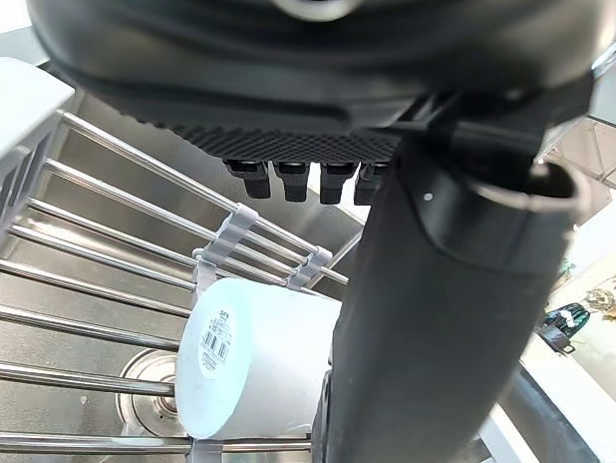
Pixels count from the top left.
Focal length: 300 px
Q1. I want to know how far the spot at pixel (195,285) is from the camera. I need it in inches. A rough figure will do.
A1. Looks like 9 in.

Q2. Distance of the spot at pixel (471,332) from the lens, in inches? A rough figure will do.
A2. Maybe 2 in.

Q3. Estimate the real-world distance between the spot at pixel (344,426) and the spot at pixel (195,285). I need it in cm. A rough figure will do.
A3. They're about 20 cm apart.

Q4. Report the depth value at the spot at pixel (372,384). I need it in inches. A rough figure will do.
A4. Somewhere near 2 in.

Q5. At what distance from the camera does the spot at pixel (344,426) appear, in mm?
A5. Around 63 mm.

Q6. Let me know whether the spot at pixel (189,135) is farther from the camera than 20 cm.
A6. No

